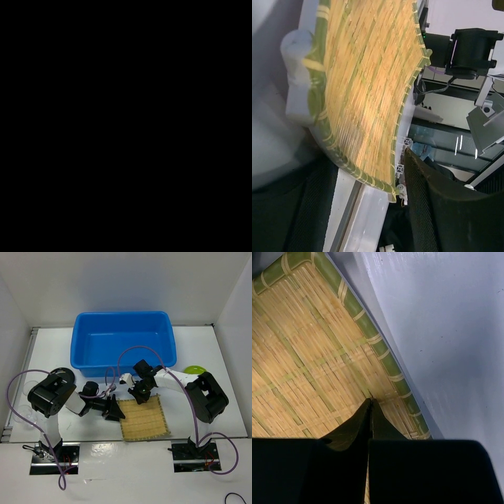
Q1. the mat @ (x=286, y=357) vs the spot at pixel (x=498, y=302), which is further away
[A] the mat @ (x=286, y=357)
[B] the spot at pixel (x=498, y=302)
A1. A

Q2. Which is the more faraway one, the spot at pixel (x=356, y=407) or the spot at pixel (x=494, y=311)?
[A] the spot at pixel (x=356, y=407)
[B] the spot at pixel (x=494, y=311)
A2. A

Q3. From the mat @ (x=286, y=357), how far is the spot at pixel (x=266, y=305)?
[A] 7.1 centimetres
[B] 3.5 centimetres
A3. B

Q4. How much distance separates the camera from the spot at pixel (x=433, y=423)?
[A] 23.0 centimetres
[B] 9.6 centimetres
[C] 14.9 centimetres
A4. C

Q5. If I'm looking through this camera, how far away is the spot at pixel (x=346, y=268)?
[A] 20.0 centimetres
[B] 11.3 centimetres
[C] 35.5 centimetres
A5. B

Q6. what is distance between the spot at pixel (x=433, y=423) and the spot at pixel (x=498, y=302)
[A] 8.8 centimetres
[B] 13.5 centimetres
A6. A

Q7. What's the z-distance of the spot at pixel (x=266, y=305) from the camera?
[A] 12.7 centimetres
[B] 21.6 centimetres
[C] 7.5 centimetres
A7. A

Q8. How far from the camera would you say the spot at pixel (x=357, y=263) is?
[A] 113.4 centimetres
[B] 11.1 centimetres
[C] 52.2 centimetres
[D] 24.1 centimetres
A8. B

